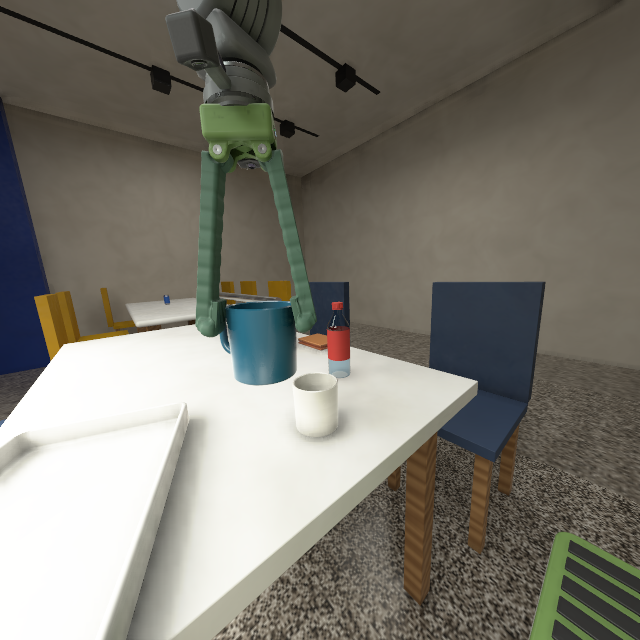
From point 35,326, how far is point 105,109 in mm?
2907

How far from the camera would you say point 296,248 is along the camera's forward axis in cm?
27.7

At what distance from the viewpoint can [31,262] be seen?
3.039m

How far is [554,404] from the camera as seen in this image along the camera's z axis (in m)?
1.849

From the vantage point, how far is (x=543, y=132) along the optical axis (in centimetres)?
259.3

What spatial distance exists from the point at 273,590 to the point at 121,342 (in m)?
1.252

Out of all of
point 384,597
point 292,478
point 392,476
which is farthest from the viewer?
point 392,476

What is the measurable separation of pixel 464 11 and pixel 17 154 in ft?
16.903

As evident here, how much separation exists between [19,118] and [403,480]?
5598 mm

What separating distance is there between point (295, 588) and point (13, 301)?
14.305ft

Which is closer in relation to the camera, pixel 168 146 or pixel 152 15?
pixel 152 15

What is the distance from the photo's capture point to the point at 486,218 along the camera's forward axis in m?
3.090

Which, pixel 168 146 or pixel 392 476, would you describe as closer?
pixel 392 476

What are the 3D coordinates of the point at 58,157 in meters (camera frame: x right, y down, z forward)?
(-3.493, -2.170, 3.298)

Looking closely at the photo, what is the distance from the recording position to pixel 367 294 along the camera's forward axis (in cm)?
472.9

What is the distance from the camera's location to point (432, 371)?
742mm

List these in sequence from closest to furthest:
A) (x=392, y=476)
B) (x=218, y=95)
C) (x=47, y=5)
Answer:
1. (x=218, y=95)
2. (x=392, y=476)
3. (x=47, y=5)

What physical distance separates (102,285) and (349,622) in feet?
15.499

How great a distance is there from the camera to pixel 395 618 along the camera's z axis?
2.474 feet

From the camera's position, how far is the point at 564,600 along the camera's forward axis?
39.1cm

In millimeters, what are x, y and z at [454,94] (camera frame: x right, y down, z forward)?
(1715, -2875, 3148)

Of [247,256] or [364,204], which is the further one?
[247,256]

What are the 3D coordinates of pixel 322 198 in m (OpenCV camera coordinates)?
(0.053, -2.590, 5.264)
